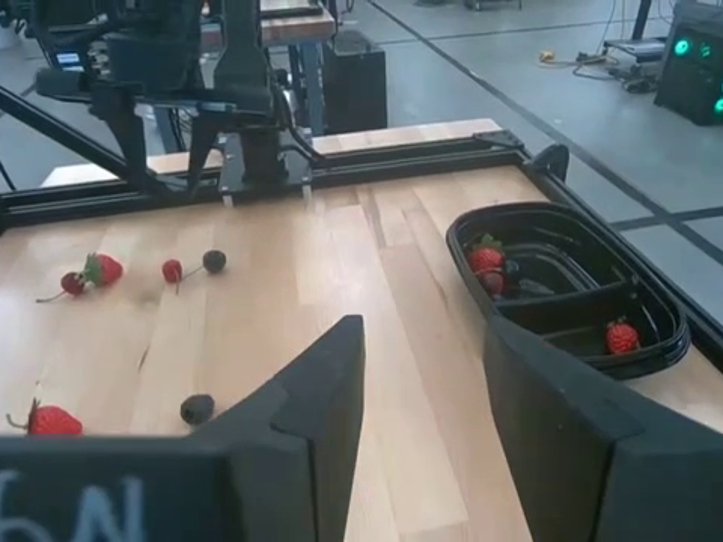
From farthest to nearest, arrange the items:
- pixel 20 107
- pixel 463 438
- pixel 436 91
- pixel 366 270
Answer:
pixel 436 91, pixel 20 107, pixel 366 270, pixel 463 438

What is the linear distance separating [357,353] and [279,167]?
0.609 metres

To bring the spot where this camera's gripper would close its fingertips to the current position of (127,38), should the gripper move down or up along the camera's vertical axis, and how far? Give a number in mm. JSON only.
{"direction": "up", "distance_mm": 194}

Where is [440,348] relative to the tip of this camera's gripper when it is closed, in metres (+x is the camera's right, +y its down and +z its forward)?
(0.057, 0.050, 0.325)

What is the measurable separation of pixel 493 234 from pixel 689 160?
8.501 ft

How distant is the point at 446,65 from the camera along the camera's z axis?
407.0 centimetres

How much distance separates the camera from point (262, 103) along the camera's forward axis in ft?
1.413

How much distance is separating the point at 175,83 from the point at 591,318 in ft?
1.314

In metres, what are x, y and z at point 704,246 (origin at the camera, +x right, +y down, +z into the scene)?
(1.355, -0.098, 1.885)

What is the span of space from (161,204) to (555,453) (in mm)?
689

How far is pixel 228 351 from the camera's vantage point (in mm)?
447

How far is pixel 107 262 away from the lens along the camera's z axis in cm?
53.8

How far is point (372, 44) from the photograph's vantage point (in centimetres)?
265.5

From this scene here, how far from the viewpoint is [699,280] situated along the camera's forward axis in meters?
1.715

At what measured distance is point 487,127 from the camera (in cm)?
84.5

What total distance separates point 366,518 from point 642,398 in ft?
0.939

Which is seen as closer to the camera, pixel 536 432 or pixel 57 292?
pixel 536 432

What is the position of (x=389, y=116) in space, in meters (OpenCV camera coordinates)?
(0.183, -1.001, 3.178)

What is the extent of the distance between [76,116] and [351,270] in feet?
6.999

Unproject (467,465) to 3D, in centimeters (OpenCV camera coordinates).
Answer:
(7.4, 13.6, 33.8)

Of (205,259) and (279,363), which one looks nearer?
(279,363)

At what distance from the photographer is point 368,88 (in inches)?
100.99

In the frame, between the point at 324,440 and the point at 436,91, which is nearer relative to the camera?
the point at 324,440

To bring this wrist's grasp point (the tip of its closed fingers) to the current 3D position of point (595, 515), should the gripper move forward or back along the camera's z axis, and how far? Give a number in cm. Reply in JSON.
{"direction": "back", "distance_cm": 4.8}

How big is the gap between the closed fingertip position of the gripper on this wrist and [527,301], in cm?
33.4

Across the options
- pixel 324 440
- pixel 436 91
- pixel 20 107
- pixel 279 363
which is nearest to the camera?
pixel 324 440

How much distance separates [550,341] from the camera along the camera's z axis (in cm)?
42.0
